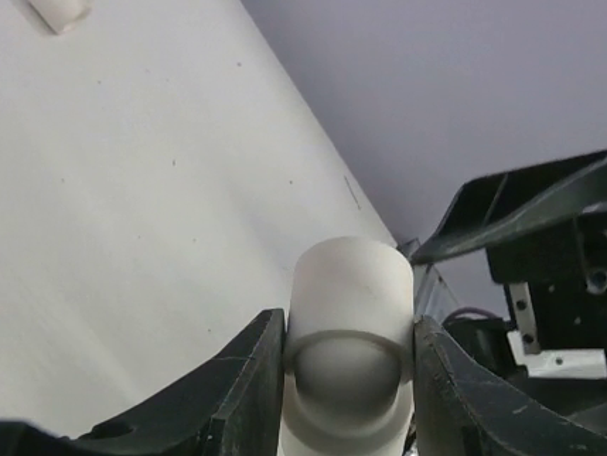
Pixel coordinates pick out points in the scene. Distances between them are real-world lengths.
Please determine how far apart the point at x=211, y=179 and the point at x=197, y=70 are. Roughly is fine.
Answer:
~5 in.
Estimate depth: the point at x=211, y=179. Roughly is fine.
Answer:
~21 in.
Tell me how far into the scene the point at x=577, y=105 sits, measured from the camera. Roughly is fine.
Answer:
~26 in.
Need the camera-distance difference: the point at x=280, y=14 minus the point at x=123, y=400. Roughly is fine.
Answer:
~16 in.
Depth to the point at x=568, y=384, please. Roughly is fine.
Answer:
~10 in.
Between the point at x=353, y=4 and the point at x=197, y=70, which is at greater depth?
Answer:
The point at x=353, y=4.
